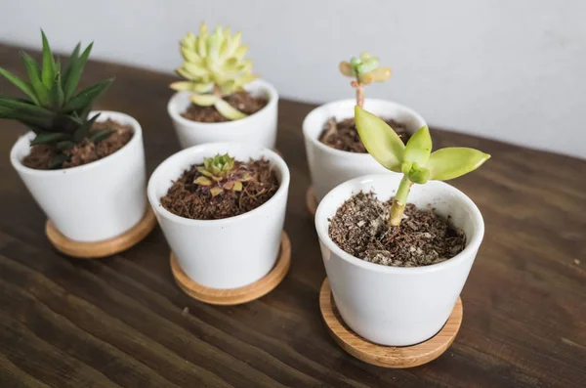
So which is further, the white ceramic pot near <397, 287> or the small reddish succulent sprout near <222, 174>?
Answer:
the small reddish succulent sprout
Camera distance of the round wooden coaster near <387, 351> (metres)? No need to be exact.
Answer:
roughly 0.39 m
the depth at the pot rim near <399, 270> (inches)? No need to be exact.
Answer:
roughly 14 in
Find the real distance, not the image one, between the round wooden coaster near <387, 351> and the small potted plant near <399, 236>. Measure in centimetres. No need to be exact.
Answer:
roughly 6 cm
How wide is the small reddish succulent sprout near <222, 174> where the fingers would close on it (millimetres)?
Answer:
roughly 29 mm
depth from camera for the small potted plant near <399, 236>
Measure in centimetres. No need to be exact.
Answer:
roughly 38 cm
